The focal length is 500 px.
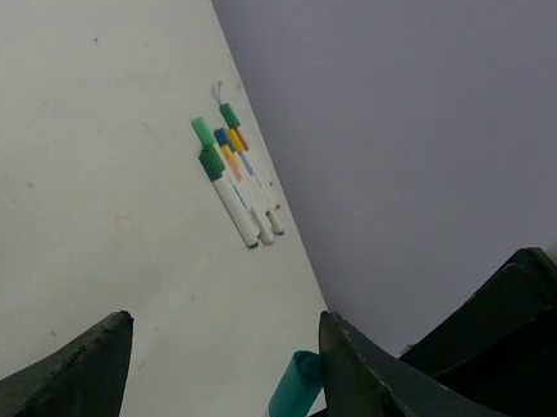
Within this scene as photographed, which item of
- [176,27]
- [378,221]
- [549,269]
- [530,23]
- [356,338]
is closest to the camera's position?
[356,338]

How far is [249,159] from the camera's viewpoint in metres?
0.605

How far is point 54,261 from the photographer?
307mm

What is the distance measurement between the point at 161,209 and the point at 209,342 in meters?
0.126

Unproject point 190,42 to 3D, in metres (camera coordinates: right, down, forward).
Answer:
(-0.100, -0.187, 0.569)

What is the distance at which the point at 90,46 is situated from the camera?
1.314ft

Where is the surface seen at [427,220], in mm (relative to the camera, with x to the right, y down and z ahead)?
(210, 18, 717)

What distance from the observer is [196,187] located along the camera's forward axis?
1.614ft

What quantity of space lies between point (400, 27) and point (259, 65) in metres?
0.194

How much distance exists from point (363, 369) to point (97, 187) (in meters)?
0.309

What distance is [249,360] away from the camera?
494mm

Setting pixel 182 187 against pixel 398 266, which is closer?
pixel 182 187

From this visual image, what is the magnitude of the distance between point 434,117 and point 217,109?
11.45 inches

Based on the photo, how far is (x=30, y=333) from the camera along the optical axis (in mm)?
276

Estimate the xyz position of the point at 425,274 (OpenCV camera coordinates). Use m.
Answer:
(0.217, 0.098, 0.741)

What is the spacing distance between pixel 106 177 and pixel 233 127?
24.7 centimetres

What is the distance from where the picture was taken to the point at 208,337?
0.439 metres

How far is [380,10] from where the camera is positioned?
65.2 centimetres

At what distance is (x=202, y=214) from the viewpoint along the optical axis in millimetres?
488

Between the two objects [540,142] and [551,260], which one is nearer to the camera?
[551,260]

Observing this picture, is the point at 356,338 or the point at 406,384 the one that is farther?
the point at 356,338

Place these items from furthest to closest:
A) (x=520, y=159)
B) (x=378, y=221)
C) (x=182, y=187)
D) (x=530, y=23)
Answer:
(x=378, y=221)
(x=520, y=159)
(x=530, y=23)
(x=182, y=187)

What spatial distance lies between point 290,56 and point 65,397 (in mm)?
660
